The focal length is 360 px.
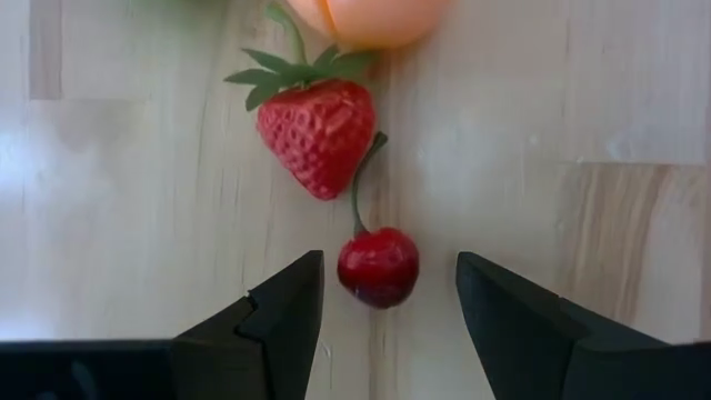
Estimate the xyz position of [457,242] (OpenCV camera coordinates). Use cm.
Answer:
(3.1, 1.2, 11.3)

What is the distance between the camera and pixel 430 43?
113 mm

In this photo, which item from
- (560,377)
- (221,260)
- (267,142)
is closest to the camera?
(560,377)

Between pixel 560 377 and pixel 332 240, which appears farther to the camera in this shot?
pixel 332 240

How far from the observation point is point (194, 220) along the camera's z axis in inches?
4.68

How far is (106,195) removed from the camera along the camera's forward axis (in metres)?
0.121

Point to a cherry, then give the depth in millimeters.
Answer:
(378, 267), 98 millimeters

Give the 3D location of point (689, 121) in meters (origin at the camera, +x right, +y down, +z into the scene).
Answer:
(0.101, -0.025, 0.108)

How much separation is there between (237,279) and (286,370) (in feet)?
0.182

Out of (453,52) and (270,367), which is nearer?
(270,367)

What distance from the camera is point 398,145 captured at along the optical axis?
11.4cm

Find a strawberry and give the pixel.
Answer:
(317,133)

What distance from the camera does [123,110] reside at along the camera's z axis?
12.0 centimetres

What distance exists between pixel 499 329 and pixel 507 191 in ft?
0.156

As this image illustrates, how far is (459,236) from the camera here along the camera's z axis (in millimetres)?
113

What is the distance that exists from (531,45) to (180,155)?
0.118 meters

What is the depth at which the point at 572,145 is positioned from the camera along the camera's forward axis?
0.111 m

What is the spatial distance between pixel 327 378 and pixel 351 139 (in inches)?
3.04

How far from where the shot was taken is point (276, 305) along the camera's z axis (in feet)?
0.231
